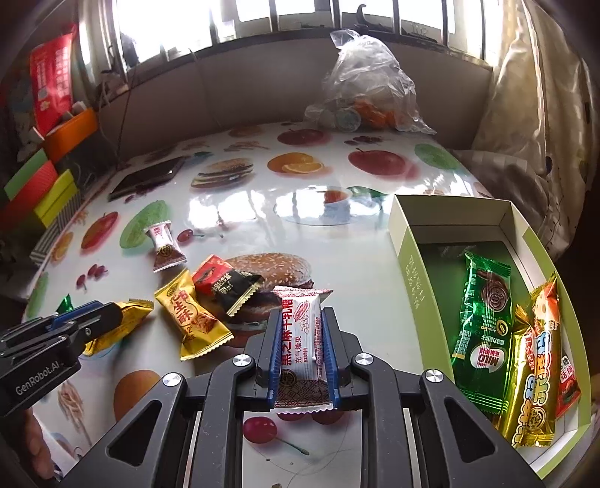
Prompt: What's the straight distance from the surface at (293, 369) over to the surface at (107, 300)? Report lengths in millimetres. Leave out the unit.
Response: 210

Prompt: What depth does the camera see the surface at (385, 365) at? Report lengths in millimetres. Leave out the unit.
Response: 73

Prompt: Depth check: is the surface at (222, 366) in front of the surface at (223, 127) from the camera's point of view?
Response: yes

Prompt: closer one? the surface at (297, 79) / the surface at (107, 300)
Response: surface at (107, 300)

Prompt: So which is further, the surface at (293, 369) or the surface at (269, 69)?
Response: surface at (269, 69)

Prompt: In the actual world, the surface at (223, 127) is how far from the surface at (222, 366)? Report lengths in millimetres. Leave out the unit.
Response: 549

